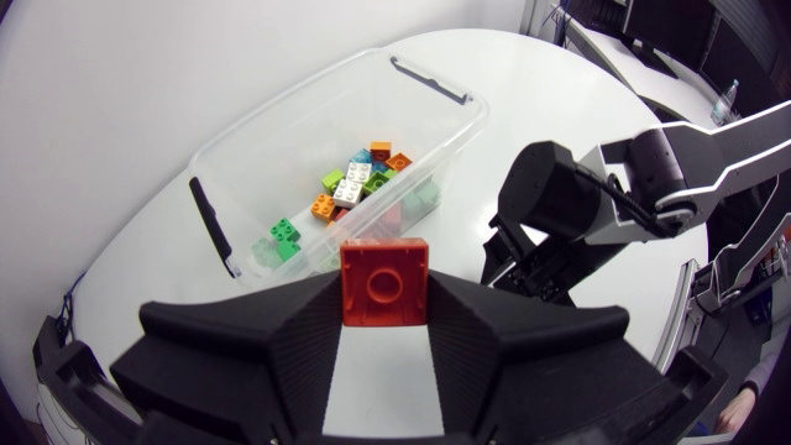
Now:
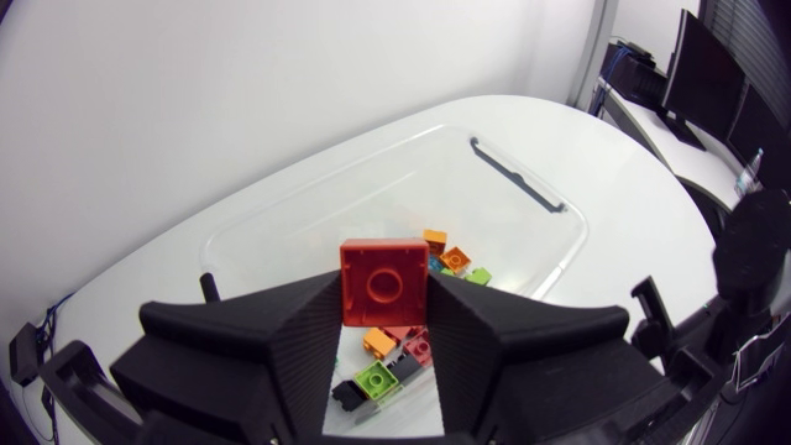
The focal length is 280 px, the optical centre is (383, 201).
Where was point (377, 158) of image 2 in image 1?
[314, 82]
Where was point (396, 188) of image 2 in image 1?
[335, 105]
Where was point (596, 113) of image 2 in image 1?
[560, 43]
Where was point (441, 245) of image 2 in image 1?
[387, 152]
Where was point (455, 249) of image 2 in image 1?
[399, 154]
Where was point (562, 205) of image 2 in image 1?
[467, 96]
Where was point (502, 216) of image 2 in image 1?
[427, 117]
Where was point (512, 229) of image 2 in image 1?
[436, 126]
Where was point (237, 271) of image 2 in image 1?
[218, 182]
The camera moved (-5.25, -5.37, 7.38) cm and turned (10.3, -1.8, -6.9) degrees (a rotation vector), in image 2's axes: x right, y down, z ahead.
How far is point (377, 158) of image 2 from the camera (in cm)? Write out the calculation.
Same point in image 1: (314, 82)
Lens distortion: too large to triangulate
Depth ≈ 25.3 cm
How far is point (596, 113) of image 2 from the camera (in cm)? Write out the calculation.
Same point in image 1: (560, 43)
Lens distortion: too large to triangulate
Depth ≈ 107.8 cm
